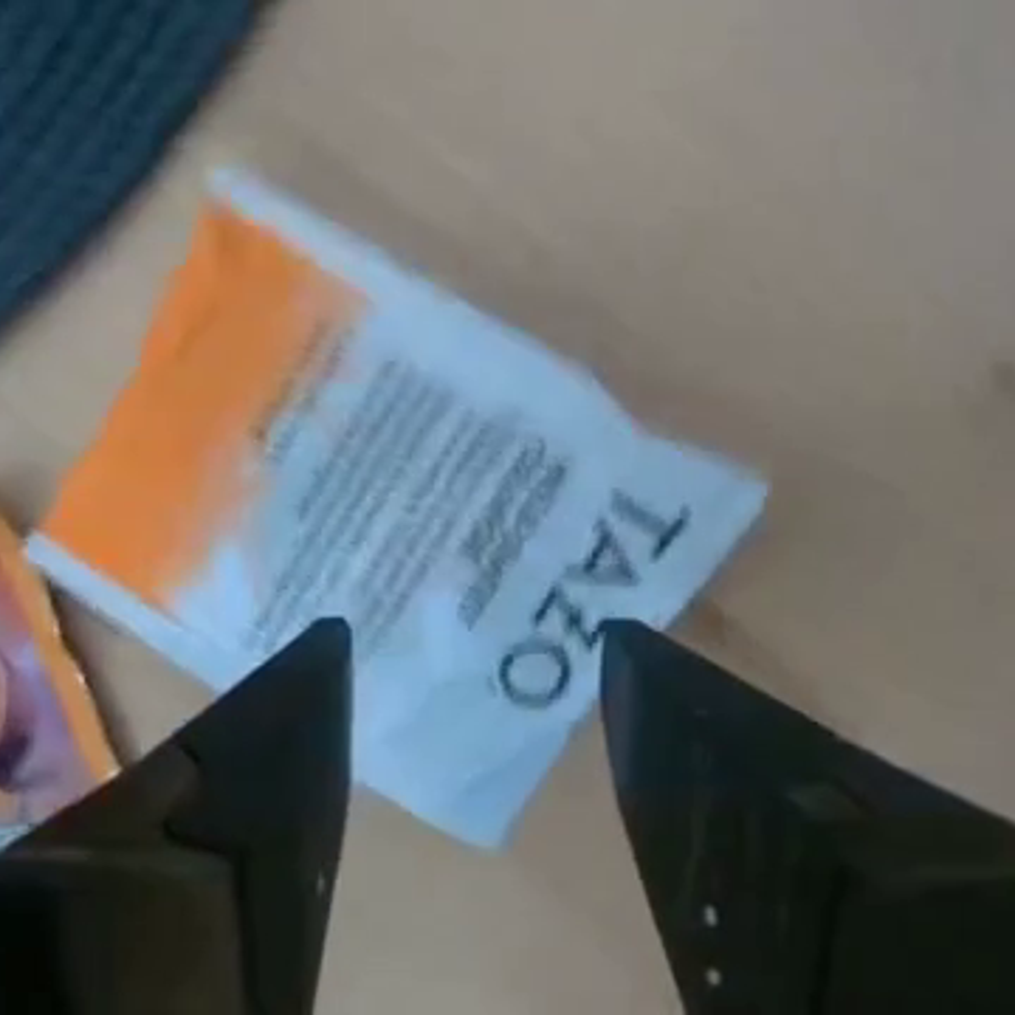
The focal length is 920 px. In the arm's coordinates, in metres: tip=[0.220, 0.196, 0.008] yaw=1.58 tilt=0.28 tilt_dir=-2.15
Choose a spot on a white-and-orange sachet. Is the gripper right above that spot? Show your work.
White-and-orange sachet: pixel (390, 537)
Where the gripper would land: (515, 615)
Error right in the picture ≈ -0.017 m
Error up in the picture ≈ 0.010 m
Picture right, in the arm's axes = (cos(yaw), sin(yaw)) = (cos(1.58), sin(1.58)) = (-0.009, 1.000)
Picture up, in the arm's axes = (-sin(yaw), cos(yaw)) = (-1.000, -0.009)
Move = error right · picture right + error up · picture up = -0.017 · (-0.009, 1.000) + 0.010 · (-1.000, -0.009) = (-0.010, -0.017) m
Goal = tip + move = (0.220, 0.196) + (-0.010, -0.017) = (0.210, 0.179) m
Distance to move = √((-0.010)² + (-0.017)²) = 0.01972 m
Lined up (within 0.02 m)? 0.01972 < 0.02, so yes
